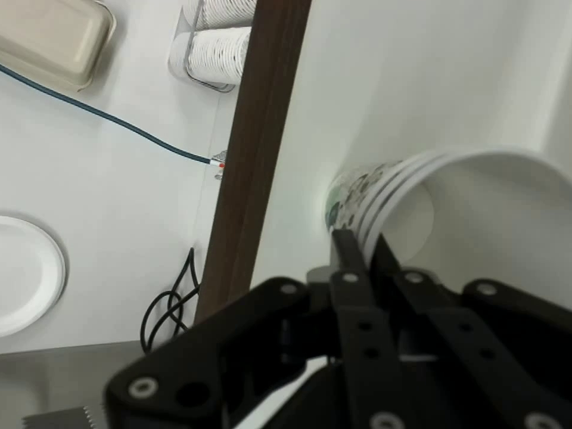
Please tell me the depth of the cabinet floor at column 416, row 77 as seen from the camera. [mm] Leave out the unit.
295
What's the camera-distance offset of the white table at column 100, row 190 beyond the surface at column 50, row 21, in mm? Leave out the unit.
183
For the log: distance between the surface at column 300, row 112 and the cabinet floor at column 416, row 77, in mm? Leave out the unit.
94
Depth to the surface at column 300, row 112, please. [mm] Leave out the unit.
255
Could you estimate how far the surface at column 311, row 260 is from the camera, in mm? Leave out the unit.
287
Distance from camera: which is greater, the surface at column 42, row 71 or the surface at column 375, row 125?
surface at column 42, row 71
